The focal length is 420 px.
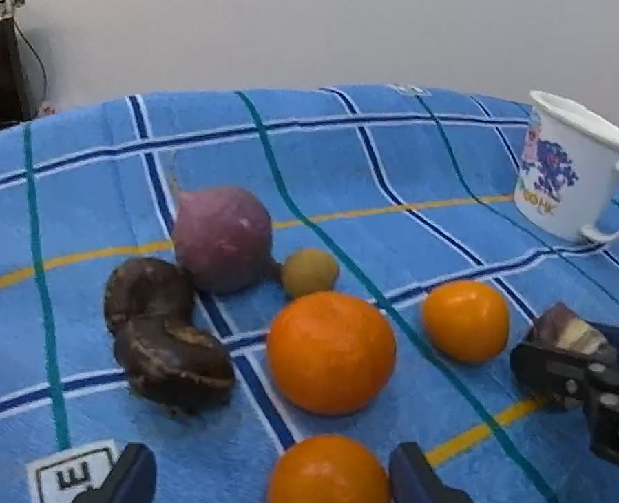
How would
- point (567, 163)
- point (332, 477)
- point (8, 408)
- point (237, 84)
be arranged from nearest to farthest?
1. point (332, 477)
2. point (8, 408)
3. point (567, 163)
4. point (237, 84)

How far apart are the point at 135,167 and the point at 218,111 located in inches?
2.83

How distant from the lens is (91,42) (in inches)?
48.23

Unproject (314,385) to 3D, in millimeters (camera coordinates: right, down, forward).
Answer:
(2, 44, 135)

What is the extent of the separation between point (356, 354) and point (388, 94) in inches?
10.54

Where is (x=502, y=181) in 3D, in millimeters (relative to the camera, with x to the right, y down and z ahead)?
(172, -69, 348)

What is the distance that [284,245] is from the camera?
0.233 m

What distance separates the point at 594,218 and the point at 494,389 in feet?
0.670

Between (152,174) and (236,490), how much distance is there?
0.640 ft

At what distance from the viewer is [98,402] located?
0.458 feet

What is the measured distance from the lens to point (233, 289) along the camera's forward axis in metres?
0.190

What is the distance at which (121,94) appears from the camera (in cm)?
132.7

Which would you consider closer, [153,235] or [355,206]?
[153,235]

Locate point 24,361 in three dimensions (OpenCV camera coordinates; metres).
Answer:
(-0.126, 0.043, 0.151)

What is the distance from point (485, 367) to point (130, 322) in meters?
0.152

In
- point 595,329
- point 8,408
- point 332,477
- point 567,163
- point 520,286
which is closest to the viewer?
point 332,477

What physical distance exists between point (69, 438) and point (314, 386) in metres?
0.093

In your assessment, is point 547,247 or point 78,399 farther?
point 547,247

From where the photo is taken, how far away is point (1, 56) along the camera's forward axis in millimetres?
1140

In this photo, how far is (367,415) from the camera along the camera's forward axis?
148 mm

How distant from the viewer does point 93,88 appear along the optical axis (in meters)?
1.328

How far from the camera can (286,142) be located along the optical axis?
0.933 feet

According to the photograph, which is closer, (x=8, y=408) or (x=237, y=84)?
(x=8, y=408)
